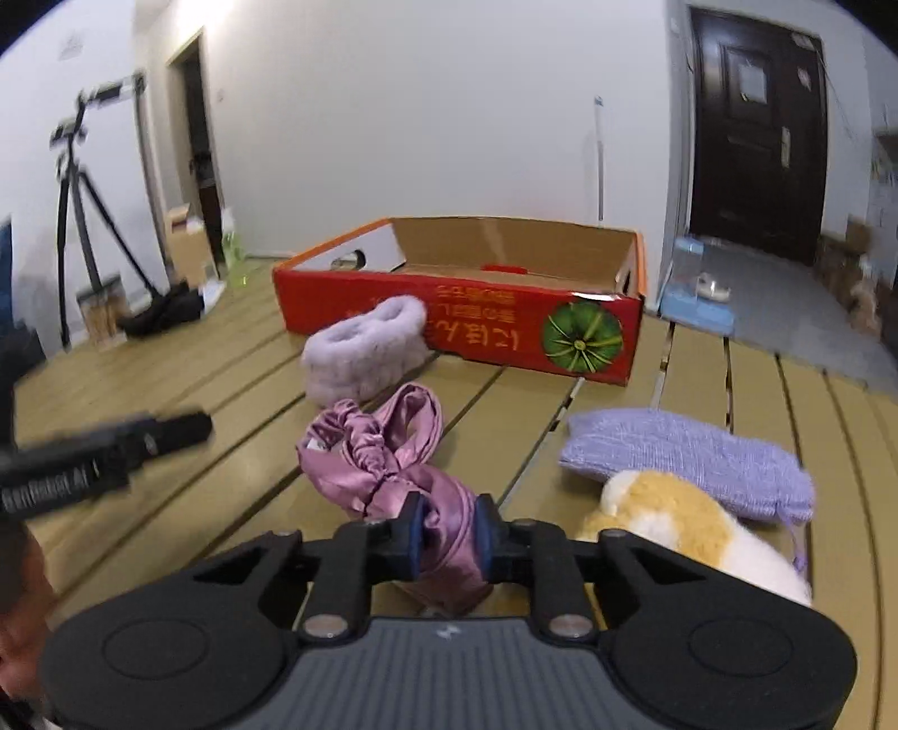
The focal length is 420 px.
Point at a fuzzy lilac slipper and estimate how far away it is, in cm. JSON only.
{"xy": [365, 354], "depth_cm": 25.9}
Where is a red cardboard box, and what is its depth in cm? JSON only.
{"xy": [449, 320], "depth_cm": 31.4}
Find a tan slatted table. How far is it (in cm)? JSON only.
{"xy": [197, 393], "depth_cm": 32.2}
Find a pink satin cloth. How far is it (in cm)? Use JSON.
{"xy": [388, 466], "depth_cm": 15.9}
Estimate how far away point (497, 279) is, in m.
0.48
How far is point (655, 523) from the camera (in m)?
0.13
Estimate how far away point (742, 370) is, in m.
0.30
